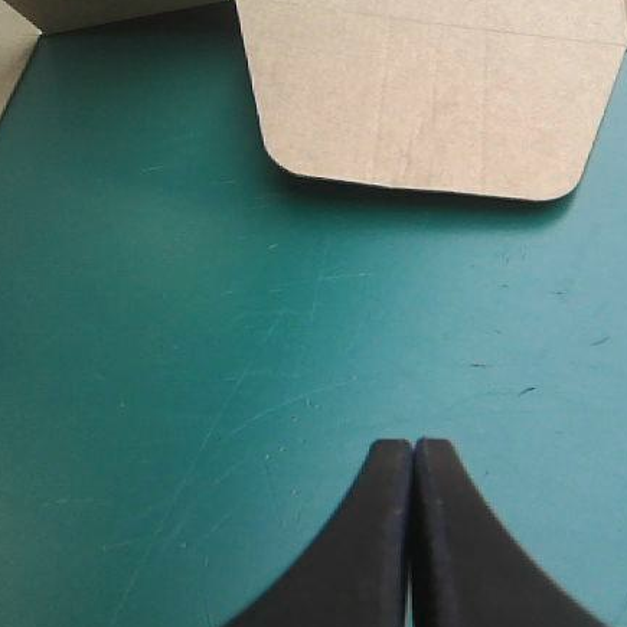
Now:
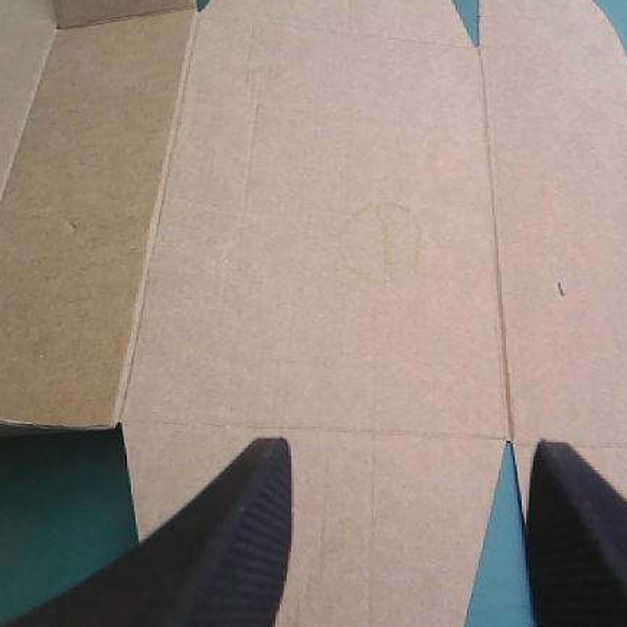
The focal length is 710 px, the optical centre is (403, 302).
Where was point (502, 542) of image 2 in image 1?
[622, 119]
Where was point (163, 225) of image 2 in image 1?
out of view
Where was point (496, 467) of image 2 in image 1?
[615, 64]
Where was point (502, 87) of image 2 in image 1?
out of view
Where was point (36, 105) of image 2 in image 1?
out of view
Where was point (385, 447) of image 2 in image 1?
[499, 38]
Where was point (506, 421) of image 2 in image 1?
[626, 32]
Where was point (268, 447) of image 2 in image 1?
on the gripper
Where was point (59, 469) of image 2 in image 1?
[172, 47]
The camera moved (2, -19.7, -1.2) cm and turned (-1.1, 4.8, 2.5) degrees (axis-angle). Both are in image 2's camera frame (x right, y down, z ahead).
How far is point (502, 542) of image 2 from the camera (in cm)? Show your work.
Match in image 1: (622, 119)
Lens distortion: small
With the camera's turn undone = (622, 119) rotated by (1.1, -4.8, -2.5) degrees = (551, 101)
Shift in y = 101 − 542 = -441 px
Pixels from centre = 101 − 302 = -201 px
Depth = (focal length × move down − pixels from centre × move ahead) / shift = (710 × (-19.7) − (-201) × (-1.2)) / (-441) = (-13987 − 241.2) / (-441) = -14228.2 / (-441) = 32.3 cm
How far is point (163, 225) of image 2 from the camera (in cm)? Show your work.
Match in image 1: out of view, so can't triangulate
Estimated depth ≈ 39.3 cm
